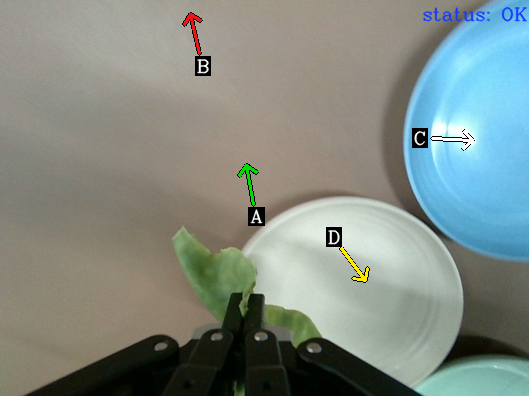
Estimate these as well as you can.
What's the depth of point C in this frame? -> 9.9 in.
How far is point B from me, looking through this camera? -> 10.1 in.
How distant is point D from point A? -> 5.8 in.
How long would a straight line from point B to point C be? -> 9.7 in.
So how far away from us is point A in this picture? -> 11.0 in.
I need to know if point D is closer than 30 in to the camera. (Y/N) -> Y.
